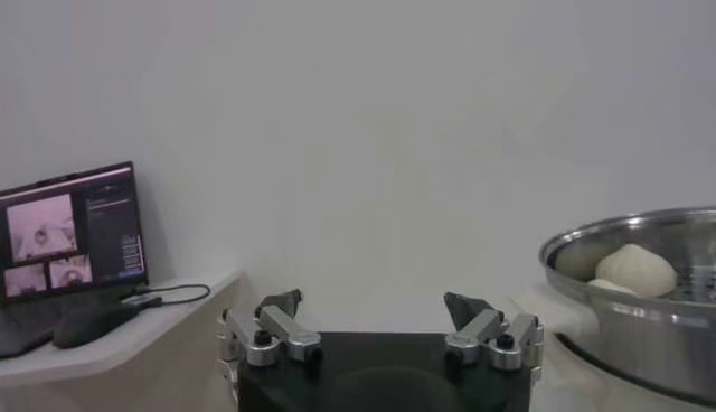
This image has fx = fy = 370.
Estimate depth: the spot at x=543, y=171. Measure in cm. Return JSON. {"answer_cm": 65.3}
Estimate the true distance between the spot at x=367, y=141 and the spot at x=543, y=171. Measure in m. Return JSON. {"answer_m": 0.320}
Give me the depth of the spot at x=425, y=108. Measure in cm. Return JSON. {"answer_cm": 66.8}
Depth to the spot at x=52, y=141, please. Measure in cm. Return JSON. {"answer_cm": 76.1}
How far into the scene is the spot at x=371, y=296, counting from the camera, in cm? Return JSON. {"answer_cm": 71.4}
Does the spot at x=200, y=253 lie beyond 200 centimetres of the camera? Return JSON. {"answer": false}
